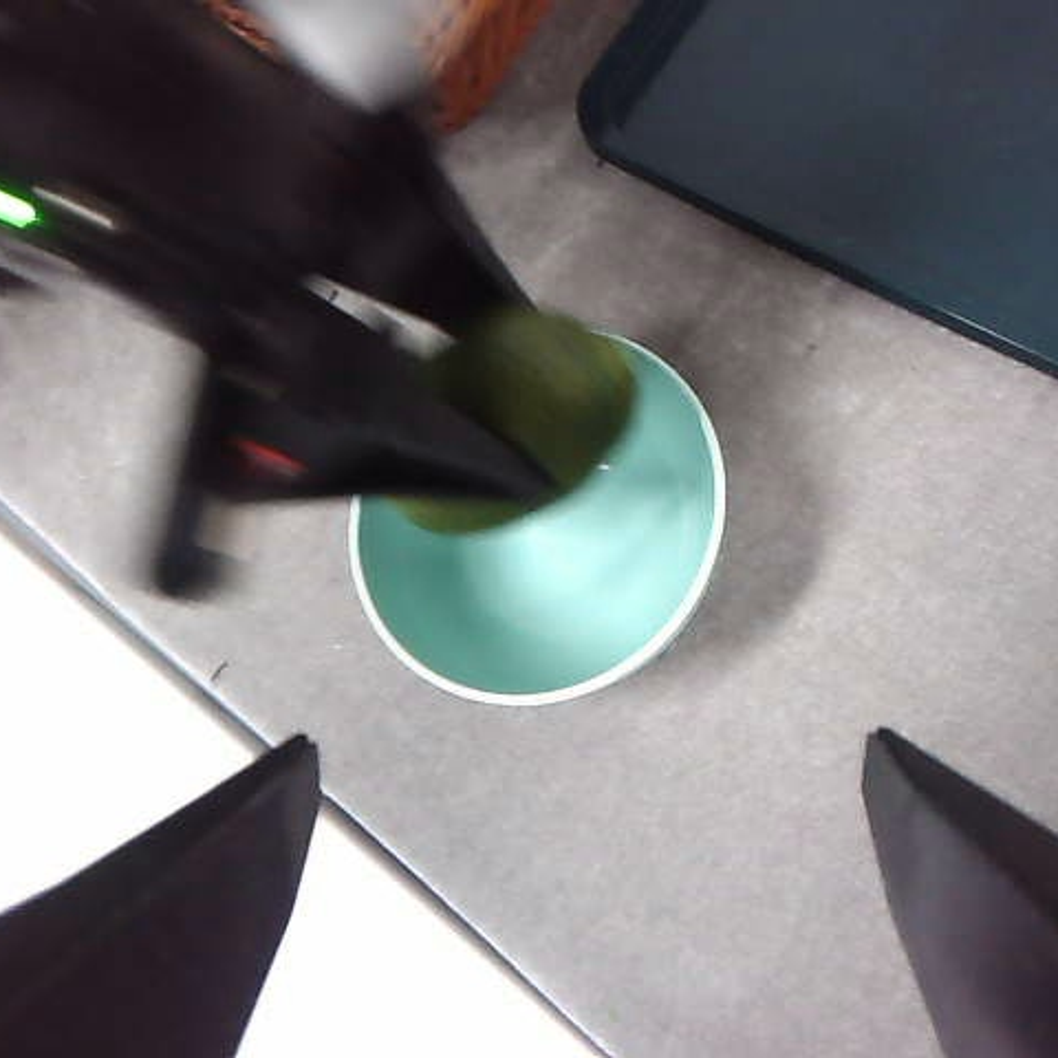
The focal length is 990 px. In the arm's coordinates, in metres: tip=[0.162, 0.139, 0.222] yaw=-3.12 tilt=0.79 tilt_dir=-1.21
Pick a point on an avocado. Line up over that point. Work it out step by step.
Avocado: at (532, 397)
Spot straight below the gripper: (797, 851)
Error right in the image ≈ -0.039 m
Error up in the image ≈ 0.094 m
Image right, in the arm's axes = (cos(yaw), sin(yaw)) = (cos(-3.12), sin(-3.12)) = (-1.000, -0.022)
Image up, in the arm's axes = (-sin(yaw), cos(yaw)) = (0.022, -1.000)
Move = error right × image right + error up × image up = -0.039 × (-1.000, -0.022) + 0.094 × (0.022, -1.000) = (0.041, -0.093) m
Target = tip + move = (0.162, 0.139) + (0.041, -0.093) = (0.203, 0.046) m
Distance to move = √(0.041² + (-0.093)²) = 0.102 m
Already lined up (within 0.02 m)? 0.102 ≥ 0.02, so no
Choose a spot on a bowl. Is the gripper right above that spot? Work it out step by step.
Bowl: at (574, 598)
Spot straight below the gripper: (797, 851)
Error right in the image ≈ -0.069 m
Error up in the image ≈ 0.082 m
Image right, in the arm's axes = (cos(yaw), sin(yaw)) = (cos(-3.12), sin(-3.12)) = (-1.000, -0.022)
Image up, in the arm's axes = (-sin(yaw), cos(yaw)) = (0.022, -1.000)
Move = error right × image right + error up × image up = -0.069 × (-1.000, -0.022) + 0.082 × (0.022, -1.000) = (0.071, -0.080) m
Target = tip + move = (0.162, 0.139) + (0.071, -0.080) = (0.233, 0.059) m
Distance to move = √(0.071² + (-0.080)²) = 0.107 m
Lined up (within 0.02 m)? 0.107 ≥ 0.02, so no
